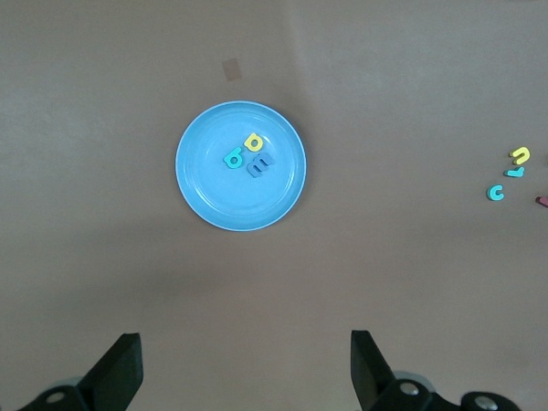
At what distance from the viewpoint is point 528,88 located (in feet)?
1.79

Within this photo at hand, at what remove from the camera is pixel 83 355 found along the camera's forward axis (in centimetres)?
61.4

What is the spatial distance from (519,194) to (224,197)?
481 millimetres

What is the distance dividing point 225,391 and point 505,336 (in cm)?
50.8

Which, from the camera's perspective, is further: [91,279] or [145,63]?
[91,279]

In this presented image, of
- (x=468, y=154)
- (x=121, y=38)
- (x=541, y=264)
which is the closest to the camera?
(x=121, y=38)

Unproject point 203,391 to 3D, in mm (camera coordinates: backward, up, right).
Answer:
(-632, -334, -127)

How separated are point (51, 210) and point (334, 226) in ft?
1.51

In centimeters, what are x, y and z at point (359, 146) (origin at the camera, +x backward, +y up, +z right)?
(-55.8, 9.3, 13.4)

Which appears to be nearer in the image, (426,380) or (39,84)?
(39,84)

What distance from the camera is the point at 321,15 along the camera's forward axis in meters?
0.52

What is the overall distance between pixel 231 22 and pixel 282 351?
543mm

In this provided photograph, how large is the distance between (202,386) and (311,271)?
290 millimetres

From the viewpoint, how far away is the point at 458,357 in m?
0.63

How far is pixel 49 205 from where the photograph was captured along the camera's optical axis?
0.56 metres

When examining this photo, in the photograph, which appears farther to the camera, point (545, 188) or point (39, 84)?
point (545, 188)

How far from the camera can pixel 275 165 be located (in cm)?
55.6

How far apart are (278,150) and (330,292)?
0.26 m

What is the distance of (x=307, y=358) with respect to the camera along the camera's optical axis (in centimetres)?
62.5

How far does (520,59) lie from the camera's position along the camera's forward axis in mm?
539

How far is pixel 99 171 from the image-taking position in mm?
556

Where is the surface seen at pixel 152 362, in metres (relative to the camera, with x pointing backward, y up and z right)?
(-0.619, -0.276, -0.215)

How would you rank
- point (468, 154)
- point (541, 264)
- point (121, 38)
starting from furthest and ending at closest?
point (541, 264) → point (468, 154) → point (121, 38)
